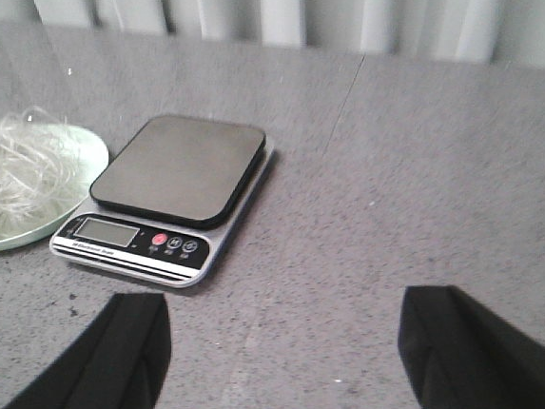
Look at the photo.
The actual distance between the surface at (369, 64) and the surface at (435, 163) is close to 0.221m.
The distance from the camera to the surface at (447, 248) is 0.407m.
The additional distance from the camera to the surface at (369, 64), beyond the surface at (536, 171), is 0.175m.
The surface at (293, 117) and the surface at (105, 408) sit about 0.511m from each other.
